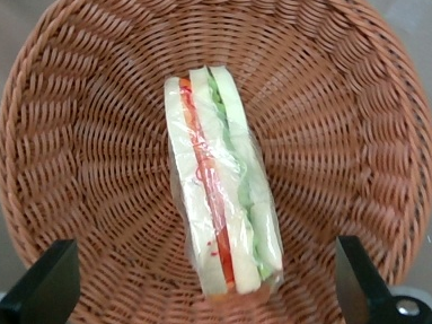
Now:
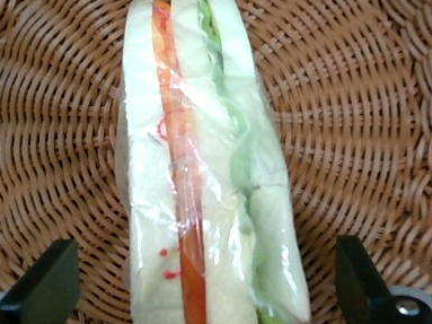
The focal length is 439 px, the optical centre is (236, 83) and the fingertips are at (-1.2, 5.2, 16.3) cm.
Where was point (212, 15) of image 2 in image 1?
[218, 88]
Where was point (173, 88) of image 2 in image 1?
[201, 148]
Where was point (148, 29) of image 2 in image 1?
[179, 105]
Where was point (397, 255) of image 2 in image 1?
[353, 221]
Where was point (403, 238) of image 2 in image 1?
[356, 210]
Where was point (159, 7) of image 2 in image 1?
[183, 85]
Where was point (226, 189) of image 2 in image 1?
[236, 207]
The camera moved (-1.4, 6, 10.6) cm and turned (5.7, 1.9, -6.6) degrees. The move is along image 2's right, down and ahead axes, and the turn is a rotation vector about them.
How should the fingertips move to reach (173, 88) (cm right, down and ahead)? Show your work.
In image 1: (201, 148)
Lens distortion: small
Without the rotation = (201, 148) rotated by (-5.7, -1.9, 6.6) degrees = (176, 188)
Disparity in y = 188 − 88 = 100 px
Pixels from centre = 188 − 83 = 105 px
Depth = (focal length × move down − pixels from centre × move ahead) ÷ disparity = (439 × 6 − 105 × 10.6) ÷ 100 = (2634 − 1113) ÷ 100 = 1521 ÷ 100 = 15.2 cm
Right of the camera = (x − centre x) × depth ÷ focal length = (173 − 236) × 15.2 ÷ 439 = -2.2 cm
Down from the camera = (y − centre y) × depth ÷ focal length = (88 − 83) × 15.2 ÷ 439 = 0.2 cm
Offset = (right, down, depth) − fingertips = (-2.2, 0.2, 15.2) − (-1.2, 5.2, 16.3) = (-1.0, -5.0, -1.1) cm
Between the fingers? no
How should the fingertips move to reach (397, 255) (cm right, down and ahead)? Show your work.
In image 1: (353, 221)
Lens distortion: small
Without the rotation = (353, 221) rotated by (-5.7, -1.9, 6.6) degrees = (322, 282)
Disparity in x = 322 − 397 = -75 px
Pixels from centre = 322 − 236 = 86 px
Depth = (focal length × move right − pixels from centre × move ahead) ÷ disparity = (439 × (-1.4) − 86 × 10.6) ÷ (-75) = (-614.6 − 911.6) ÷ (-75) = -1526.2 ÷ (-75) = 20.3 cm
Right of the camera = (x − centre x) × depth ÷ focal length = (397 − 236) × 20.3 ÷ 439 = 7.4 cm
Down from the camera = (y − centre y) × depth ÷ focal length = (255 − 83) × 20.3 ÷ 439 = 8.0 cm
Offset = (right, down, depth) − fingertips = (7.4, 8.0, 20.3) − (-1.2, 5.2, 16.3) = (8.6, 2.8, 4.0) cm
Between the fingers? no
